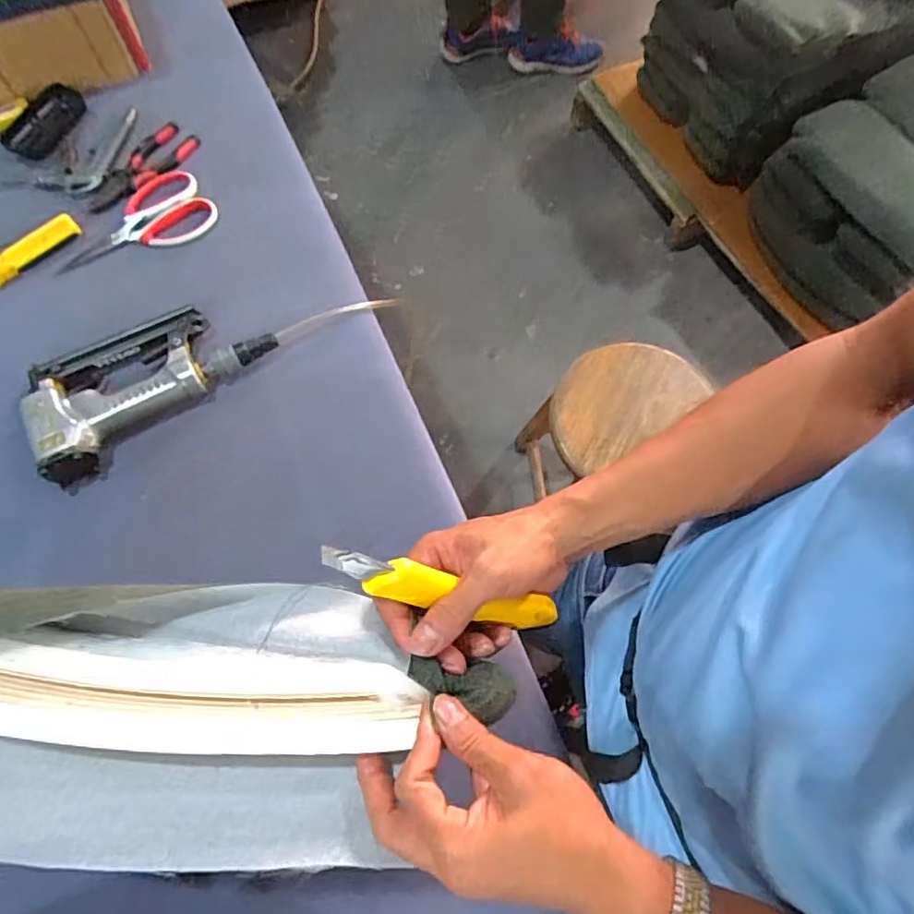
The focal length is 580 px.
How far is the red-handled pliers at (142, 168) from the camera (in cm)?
72.0
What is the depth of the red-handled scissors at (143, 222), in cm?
68.7
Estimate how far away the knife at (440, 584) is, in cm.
35.7
